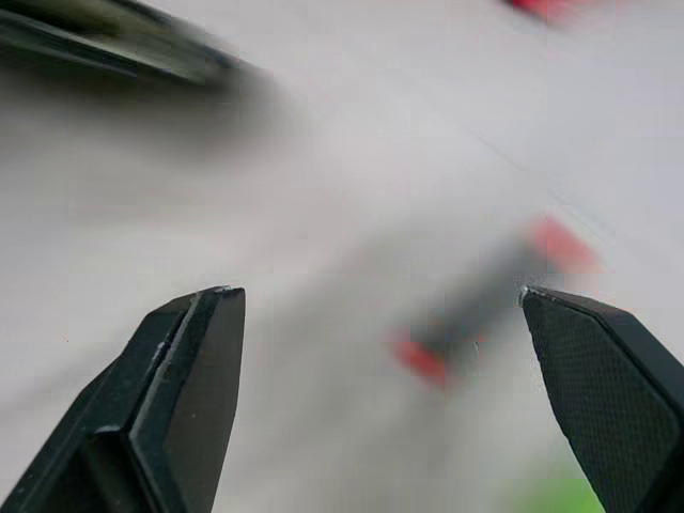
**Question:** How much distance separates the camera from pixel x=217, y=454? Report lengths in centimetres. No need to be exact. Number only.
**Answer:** 7

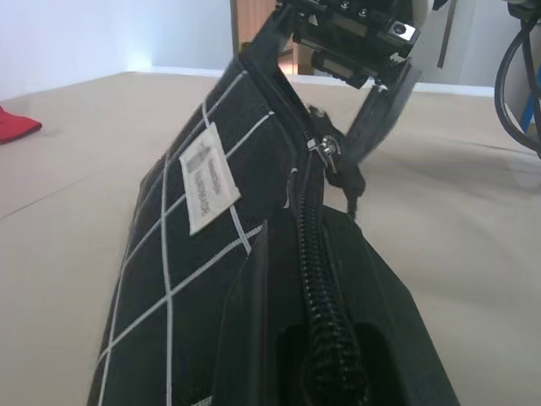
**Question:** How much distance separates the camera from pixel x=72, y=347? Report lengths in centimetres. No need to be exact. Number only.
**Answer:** 16

